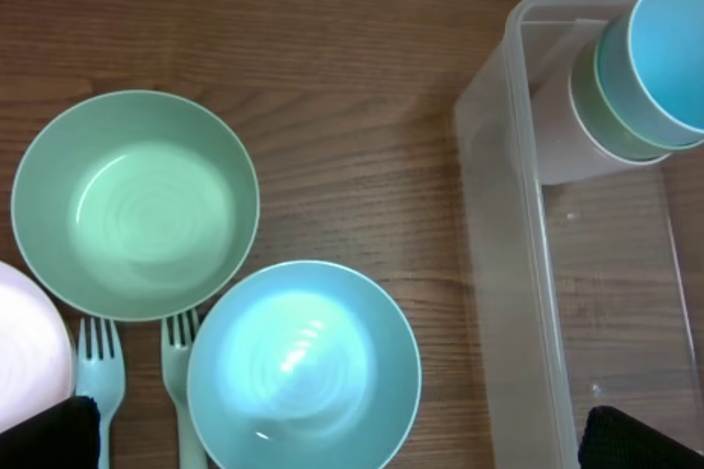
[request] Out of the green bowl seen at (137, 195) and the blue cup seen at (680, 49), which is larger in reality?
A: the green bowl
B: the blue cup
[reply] A: the green bowl
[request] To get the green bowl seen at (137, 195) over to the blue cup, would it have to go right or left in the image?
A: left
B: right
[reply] B: right
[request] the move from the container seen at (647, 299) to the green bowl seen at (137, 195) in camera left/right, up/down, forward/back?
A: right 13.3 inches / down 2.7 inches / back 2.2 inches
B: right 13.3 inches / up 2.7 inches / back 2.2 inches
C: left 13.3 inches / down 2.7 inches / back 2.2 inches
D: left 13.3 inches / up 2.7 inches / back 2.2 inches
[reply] D: left 13.3 inches / up 2.7 inches / back 2.2 inches
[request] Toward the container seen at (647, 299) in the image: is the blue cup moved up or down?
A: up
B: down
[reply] B: down
